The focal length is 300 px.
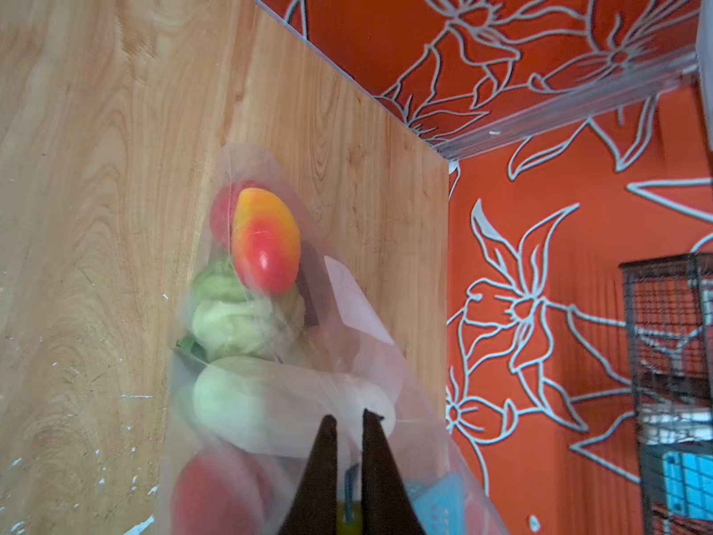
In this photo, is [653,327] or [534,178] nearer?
[653,327]

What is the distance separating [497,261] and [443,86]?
0.313m

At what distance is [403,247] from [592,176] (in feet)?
1.070

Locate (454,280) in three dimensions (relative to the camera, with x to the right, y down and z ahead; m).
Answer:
(0.204, 0.024, 0.633)

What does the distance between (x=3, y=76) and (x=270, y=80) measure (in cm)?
21.8

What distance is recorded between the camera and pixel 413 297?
51.8 cm

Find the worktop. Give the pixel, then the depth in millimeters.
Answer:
(48, 185), 205 millimeters

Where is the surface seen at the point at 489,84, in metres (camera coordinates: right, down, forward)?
(0.224, -0.290, 0.501)

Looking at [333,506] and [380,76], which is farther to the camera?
[380,76]

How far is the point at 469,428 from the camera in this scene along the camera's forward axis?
56.7 cm

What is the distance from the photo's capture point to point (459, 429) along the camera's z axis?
0.581 meters

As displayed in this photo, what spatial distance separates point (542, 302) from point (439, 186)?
27.4 centimetres

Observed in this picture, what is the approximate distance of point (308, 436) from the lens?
16.6 centimetres

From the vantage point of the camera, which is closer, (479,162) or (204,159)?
(204,159)

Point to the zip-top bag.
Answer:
[256,370]

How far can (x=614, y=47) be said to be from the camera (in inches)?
16.75

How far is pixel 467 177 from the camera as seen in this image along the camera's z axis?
25.55 inches

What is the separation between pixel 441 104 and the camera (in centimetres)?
55.7

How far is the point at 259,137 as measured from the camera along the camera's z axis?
32.6 centimetres
